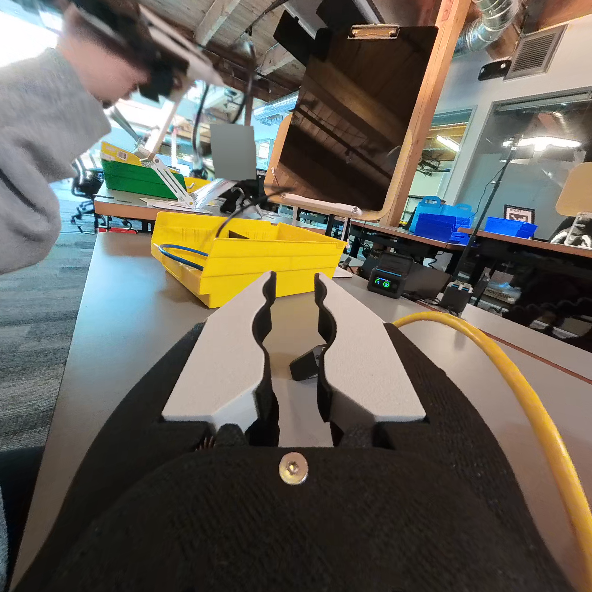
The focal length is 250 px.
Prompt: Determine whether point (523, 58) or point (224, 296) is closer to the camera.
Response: point (224, 296)

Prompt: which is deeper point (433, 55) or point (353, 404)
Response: point (433, 55)

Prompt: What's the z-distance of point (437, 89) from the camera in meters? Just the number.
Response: 2.555

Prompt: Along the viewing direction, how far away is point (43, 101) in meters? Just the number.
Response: 0.221

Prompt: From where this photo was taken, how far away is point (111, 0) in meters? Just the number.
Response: 0.225

